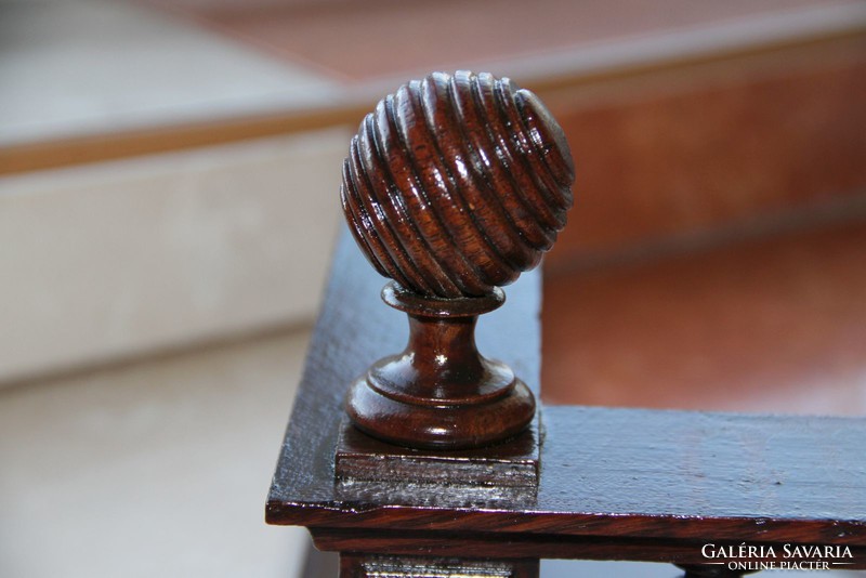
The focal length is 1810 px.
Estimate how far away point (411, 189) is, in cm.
42.6
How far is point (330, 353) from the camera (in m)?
0.524
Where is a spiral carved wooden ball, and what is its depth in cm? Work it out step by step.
Pixel: (458, 184)
Edge pixels: (358, 245), (555, 121)
Size in pixels = sqrt((555 - 358)^2 + (245 - 121)^2) = 233 px
True size: about 5.5 cm
Distance = focal length * true size / size in pixels = 1810 * 5.5 / 233 = 42.7 cm
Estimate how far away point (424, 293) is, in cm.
44.6
